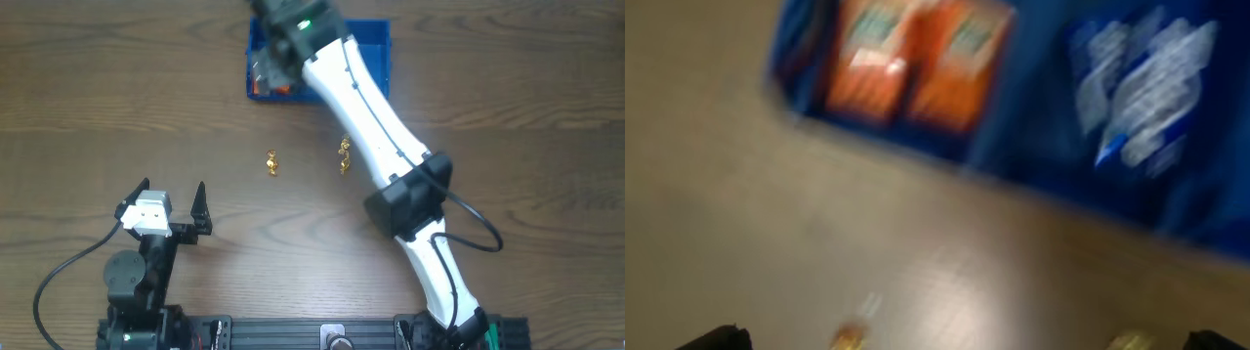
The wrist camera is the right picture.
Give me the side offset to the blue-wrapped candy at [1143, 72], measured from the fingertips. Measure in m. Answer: Should be 0.079m right.
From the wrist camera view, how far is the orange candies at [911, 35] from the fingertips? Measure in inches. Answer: It measures 6.7in.
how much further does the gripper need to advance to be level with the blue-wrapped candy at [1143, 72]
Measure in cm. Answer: 14.7cm from the fingertips.
